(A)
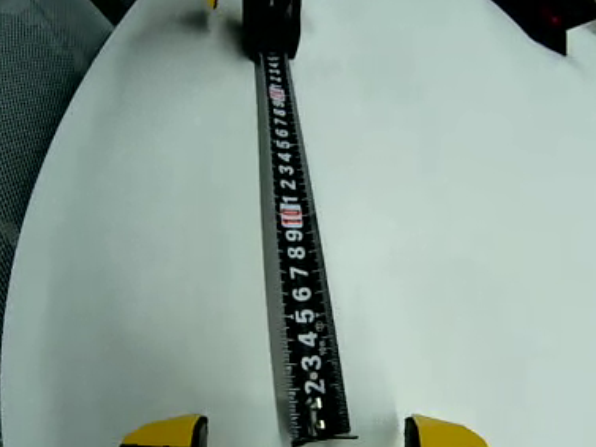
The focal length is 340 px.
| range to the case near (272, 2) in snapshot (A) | 0.222 m |
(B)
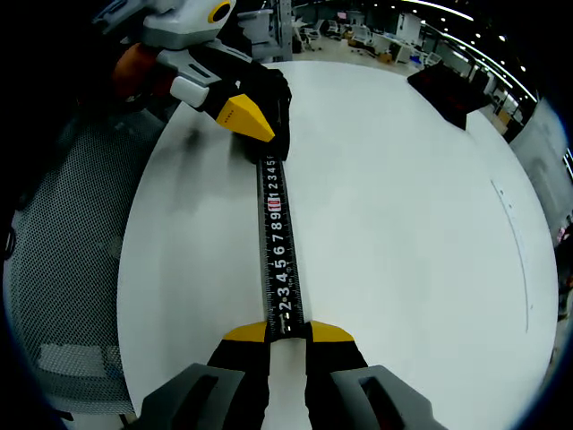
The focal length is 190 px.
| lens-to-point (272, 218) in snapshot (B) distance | 0.142 m |
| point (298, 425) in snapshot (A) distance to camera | 0.112 m |
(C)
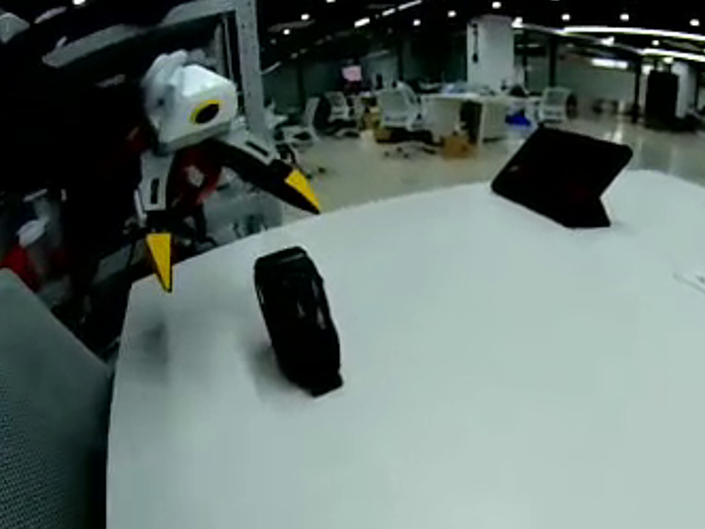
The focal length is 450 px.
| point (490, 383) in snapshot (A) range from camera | 0.129 m |
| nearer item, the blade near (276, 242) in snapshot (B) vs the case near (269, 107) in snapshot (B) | the blade |
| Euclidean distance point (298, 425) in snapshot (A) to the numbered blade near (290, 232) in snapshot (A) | 0.087 m |
